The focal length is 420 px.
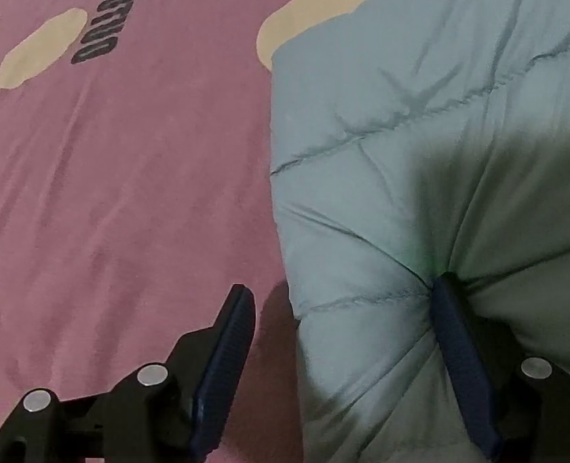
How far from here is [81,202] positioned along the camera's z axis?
0.17 m

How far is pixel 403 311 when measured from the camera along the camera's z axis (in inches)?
3.99

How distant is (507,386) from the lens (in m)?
0.07

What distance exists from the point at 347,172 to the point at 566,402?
8.1cm

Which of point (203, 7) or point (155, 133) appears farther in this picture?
point (203, 7)

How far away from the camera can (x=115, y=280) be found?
0.490 ft

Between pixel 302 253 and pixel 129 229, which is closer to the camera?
pixel 302 253

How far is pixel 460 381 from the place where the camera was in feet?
0.27

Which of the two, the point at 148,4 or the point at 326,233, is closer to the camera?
the point at 326,233

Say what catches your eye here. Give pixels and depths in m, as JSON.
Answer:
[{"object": "pink bed sheet", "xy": [101, 176], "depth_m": 0.179}, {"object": "pale blue-green puffer jacket", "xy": [542, 114], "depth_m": 0.079}]

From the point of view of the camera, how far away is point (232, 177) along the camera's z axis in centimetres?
15.7

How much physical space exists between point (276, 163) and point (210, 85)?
0.267 feet

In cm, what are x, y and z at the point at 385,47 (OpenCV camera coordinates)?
(2.7, -5.2, 10.7)

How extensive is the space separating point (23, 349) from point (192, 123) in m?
0.12

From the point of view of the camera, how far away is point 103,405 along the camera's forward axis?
71mm

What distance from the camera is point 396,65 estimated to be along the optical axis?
0.10 meters

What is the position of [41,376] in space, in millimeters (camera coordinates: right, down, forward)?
(-98, 59, 137)

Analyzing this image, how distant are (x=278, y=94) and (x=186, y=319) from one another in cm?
8.0
